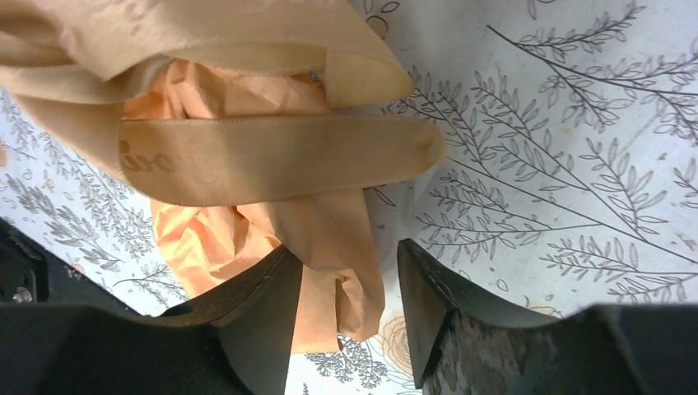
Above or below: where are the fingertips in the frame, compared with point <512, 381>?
above
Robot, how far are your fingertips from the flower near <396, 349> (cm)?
6.9
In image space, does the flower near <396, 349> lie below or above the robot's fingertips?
below
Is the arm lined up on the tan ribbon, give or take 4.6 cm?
no
